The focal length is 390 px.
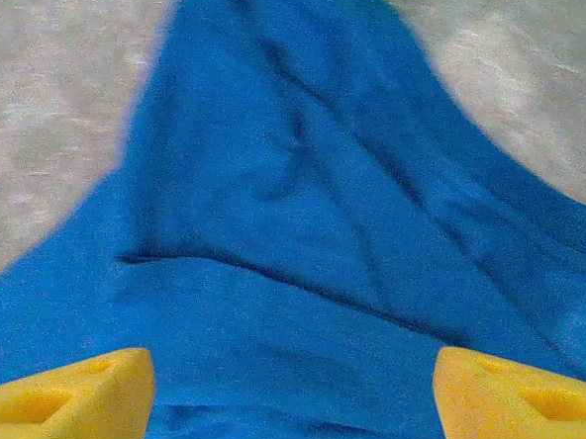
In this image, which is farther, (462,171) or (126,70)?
(126,70)

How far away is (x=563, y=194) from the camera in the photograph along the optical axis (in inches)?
6.05

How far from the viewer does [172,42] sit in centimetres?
20.8

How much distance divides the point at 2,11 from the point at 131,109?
12.5 cm

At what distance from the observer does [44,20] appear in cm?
24.2

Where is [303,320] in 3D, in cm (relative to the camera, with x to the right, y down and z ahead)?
(0.5, 5.2, 19.7)

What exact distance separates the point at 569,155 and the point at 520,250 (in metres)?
0.042

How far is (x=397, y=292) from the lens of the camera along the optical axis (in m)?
0.180

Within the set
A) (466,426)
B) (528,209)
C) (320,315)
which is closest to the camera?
(466,426)

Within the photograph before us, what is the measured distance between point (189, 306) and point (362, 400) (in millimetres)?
106

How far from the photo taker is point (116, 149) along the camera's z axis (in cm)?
23.3

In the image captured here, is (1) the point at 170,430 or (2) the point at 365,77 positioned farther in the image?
(1) the point at 170,430

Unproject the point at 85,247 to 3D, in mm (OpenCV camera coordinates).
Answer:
(-134, 18, 247)

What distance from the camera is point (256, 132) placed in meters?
0.197

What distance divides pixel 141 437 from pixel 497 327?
0.146m

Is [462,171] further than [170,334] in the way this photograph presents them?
No

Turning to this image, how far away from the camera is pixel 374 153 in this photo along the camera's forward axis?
17.8 centimetres

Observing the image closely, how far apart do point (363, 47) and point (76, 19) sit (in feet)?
0.588

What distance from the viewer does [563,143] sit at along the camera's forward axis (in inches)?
5.98

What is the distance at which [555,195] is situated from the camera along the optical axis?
15.5 centimetres

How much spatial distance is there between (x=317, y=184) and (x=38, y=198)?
0.200 metres

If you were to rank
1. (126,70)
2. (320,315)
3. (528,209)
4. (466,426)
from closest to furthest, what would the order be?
(466,426), (528,209), (320,315), (126,70)

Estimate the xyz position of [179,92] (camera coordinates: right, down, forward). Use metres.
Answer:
(-0.062, -0.069, 0.210)
